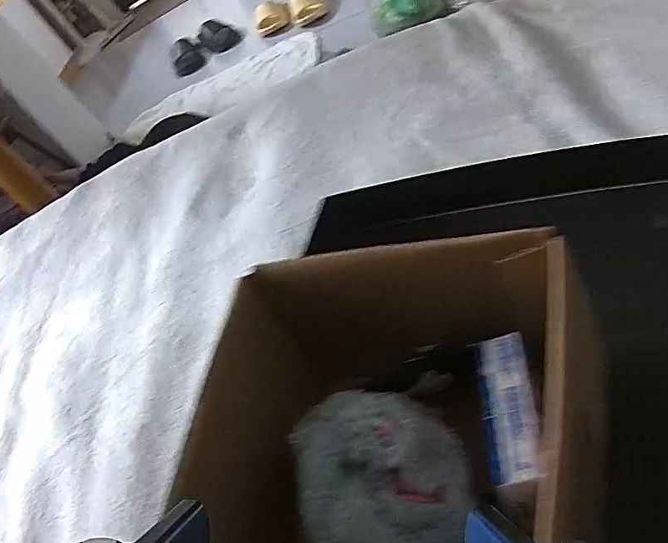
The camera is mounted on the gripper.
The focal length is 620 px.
The glossy black tray at x=654, y=214 is how far from point x=374, y=89?
Answer: 286 millimeters.
What distance separates the glossy black tray at x=654, y=214 from the camera?
Answer: 310 millimeters.
farther from camera: point x=374, y=89 than the open brown cardboard box at x=395, y=281?
Answer: Yes.
Depth of point x=663, y=361 from the viewer?
Answer: 258 millimeters.
Work out whether point x=524, y=132 or point x=27, y=181 is the more distant one.
Answer: Point x=27, y=181.
